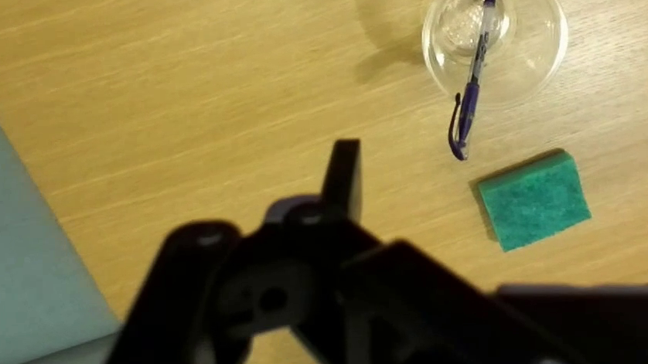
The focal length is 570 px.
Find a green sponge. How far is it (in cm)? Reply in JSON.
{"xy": [536, 206], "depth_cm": 47.3}
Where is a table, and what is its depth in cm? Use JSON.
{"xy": [216, 50], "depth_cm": 41.9}
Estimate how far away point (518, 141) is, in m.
0.471
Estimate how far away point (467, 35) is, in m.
0.434
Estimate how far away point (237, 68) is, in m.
0.424
